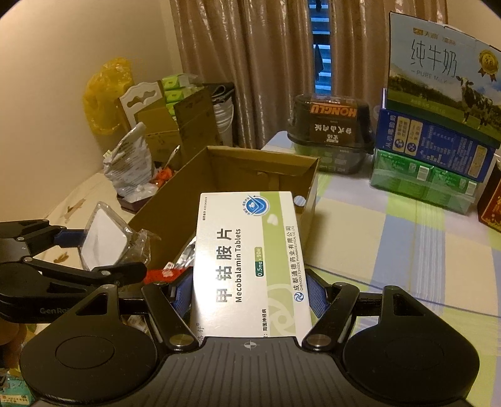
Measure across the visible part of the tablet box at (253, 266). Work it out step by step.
True size ≈ 6.2 cm
Edge pixels: (194, 266), (303, 266)
Size in pixels = 303 - 194 = 109 px
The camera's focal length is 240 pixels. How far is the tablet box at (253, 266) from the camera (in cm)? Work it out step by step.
Distance = focal length * true size / size in pixels = 240 * 6.2 / 109 = 13.7 cm
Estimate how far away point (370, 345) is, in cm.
5.1
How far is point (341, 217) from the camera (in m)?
0.435
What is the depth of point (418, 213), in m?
0.411
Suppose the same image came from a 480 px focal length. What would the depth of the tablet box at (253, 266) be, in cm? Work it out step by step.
Distance = focal length * true size / size in pixels = 480 * 6.2 / 109 = 27.3 cm
